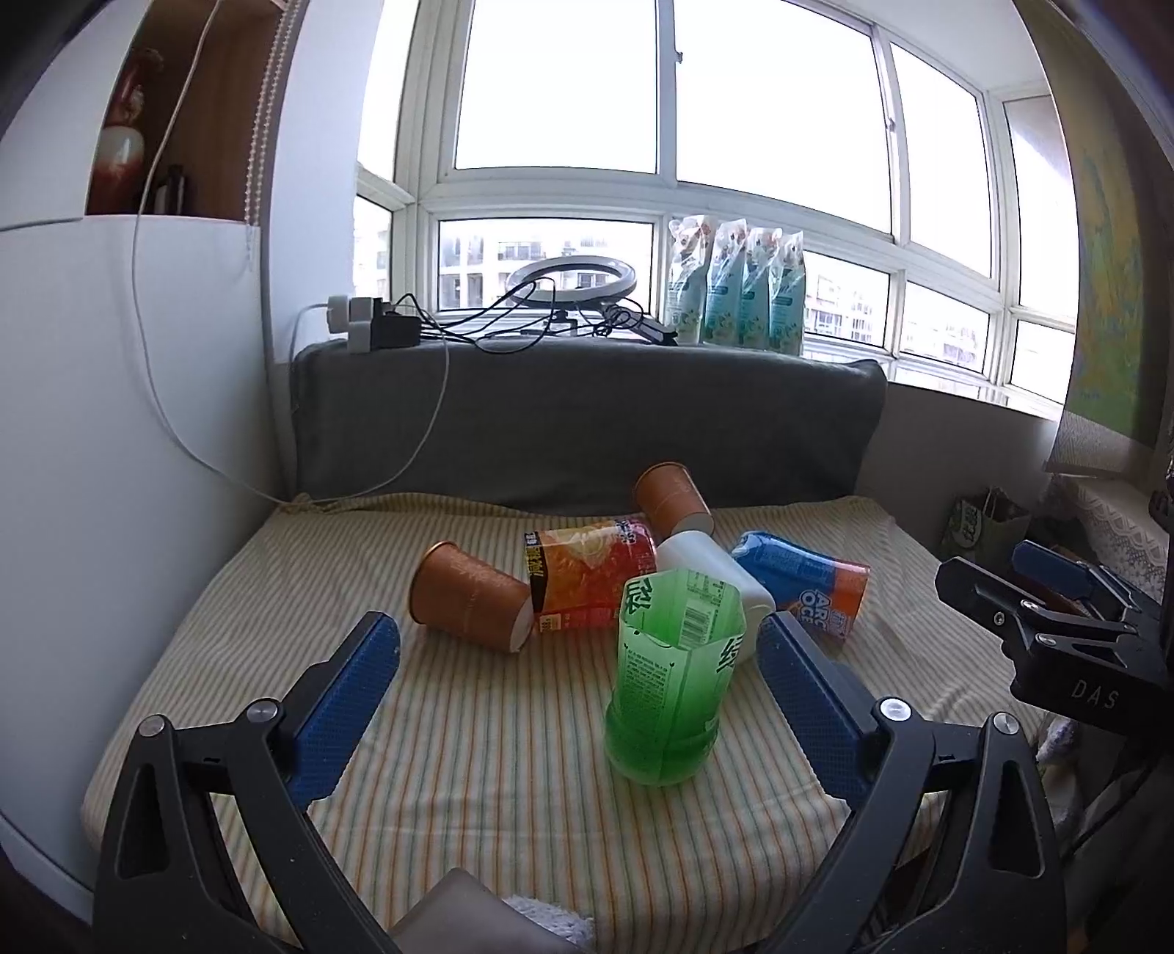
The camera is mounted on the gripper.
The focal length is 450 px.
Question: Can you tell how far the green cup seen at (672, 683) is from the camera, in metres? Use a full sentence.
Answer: The camera sees the green cup seen at (672, 683) at a depth of 0.179 metres.

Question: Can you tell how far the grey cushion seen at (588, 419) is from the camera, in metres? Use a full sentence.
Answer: The camera sees the grey cushion seen at (588, 419) at a depth of 0.541 metres.

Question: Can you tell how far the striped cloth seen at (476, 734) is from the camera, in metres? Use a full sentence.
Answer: The camera sees the striped cloth seen at (476, 734) at a depth of 0.247 metres.

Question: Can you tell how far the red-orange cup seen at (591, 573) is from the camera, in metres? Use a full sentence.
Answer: The camera sees the red-orange cup seen at (591, 573) at a depth of 0.314 metres.

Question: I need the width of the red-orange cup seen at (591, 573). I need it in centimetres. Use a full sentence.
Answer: The real-world width of the red-orange cup seen at (591, 573) is close to 9.0 centimetres.

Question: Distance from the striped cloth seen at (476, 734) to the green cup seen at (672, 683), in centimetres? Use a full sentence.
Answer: Taking depth into account, the green cup seen at (672, 683) and the striped cloth seen at (476, 734) are 14.3 centimetres apart.

